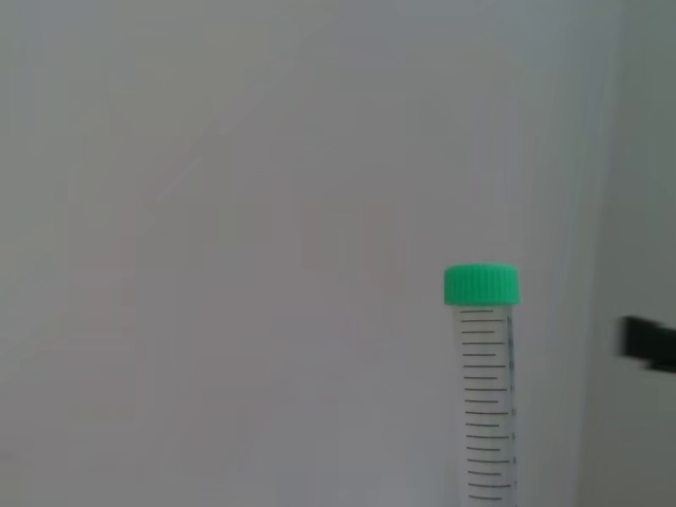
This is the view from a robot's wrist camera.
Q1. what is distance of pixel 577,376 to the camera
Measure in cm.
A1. 76.1 cm

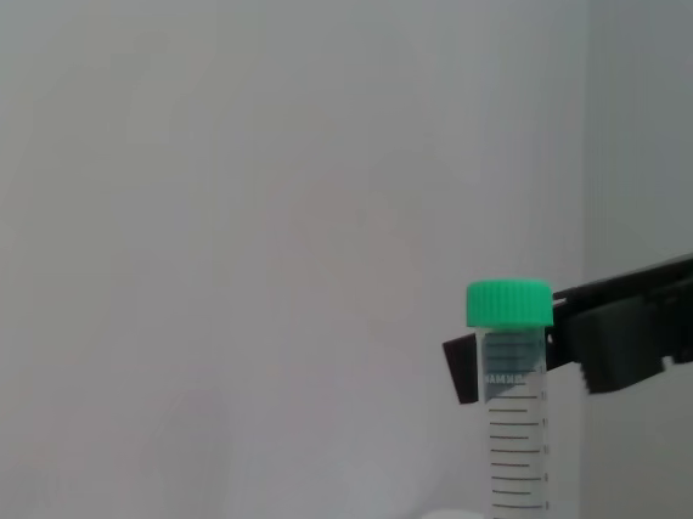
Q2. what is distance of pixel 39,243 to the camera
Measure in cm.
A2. 34.6 cm

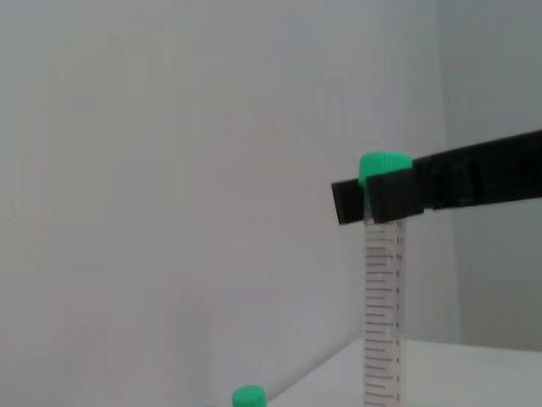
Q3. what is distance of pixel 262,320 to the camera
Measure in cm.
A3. 50.1 cm

